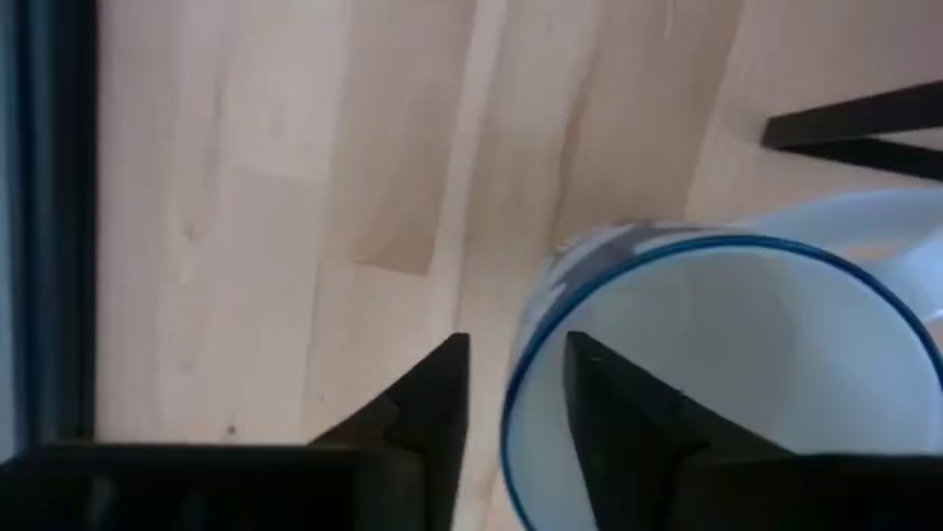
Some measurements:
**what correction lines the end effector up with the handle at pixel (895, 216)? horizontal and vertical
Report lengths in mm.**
148 millimeters to the right, 14 millimeters up.

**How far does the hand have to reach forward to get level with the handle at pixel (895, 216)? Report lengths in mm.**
Around 79 millimeters.

